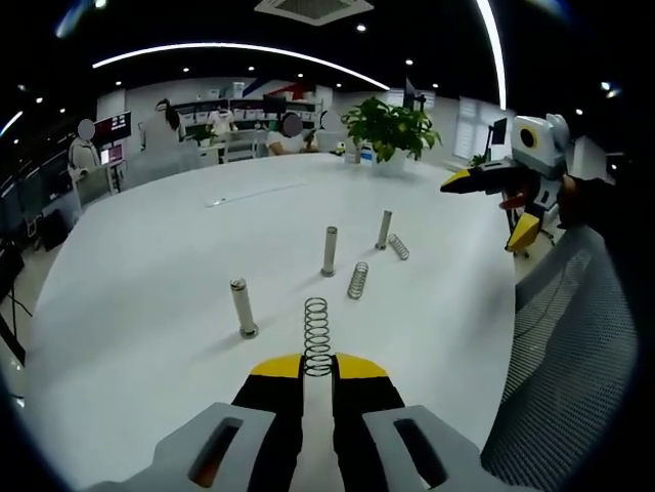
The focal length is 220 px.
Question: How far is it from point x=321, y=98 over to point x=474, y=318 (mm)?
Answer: around 7393 millimeters

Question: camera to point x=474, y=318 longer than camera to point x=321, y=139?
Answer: no

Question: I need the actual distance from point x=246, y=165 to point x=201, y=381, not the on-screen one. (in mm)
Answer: around 951 millimeters

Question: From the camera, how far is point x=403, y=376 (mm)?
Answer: around 146 millimeters

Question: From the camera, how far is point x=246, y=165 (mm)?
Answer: around 890 millimeters

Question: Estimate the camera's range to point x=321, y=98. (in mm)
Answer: around 5601 millimeters

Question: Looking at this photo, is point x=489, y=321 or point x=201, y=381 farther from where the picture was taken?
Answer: point x=489, y=321

